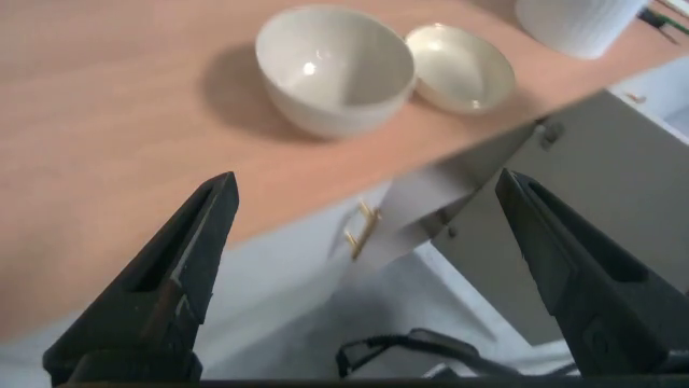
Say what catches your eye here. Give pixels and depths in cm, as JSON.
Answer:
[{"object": "shallow cream dish", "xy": [461, 66], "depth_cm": 43.8}, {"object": "deep off-white bowl", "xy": [336, 66], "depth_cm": 35.9}]

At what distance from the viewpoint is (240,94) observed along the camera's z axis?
33.7 cm

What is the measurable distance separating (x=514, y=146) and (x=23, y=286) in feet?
2.36

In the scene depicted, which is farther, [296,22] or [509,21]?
[509,21]

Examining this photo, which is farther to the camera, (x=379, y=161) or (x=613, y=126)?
(x=613, y=126)

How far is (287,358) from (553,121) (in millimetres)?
802

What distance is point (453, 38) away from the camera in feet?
1.44

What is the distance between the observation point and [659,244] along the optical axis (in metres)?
0.55

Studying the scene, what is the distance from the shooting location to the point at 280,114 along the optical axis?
0.33m

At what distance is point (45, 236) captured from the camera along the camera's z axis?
227 mm

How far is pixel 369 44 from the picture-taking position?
13.68 inches

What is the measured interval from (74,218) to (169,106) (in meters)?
0.12

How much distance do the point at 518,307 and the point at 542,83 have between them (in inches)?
24.12

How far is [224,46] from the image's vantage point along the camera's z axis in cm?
37.4

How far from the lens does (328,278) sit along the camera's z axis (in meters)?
0.63

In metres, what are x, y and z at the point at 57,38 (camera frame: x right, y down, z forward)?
(-0.274, -0.150, 0.335)

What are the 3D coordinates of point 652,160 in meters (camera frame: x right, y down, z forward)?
(0.450, -0.050, 0.502)

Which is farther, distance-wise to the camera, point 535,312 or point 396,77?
point 535,312
